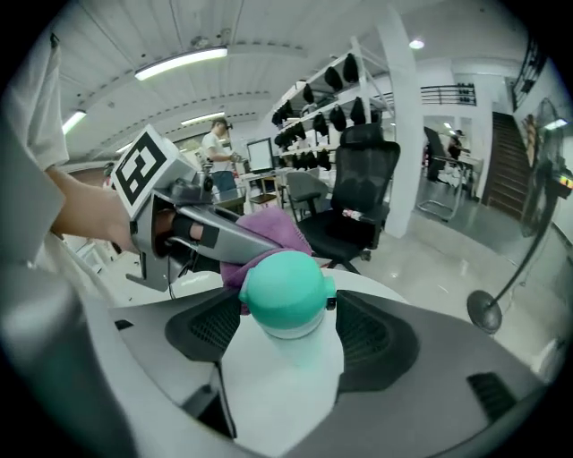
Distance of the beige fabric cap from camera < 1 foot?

No beige fabric cap visible

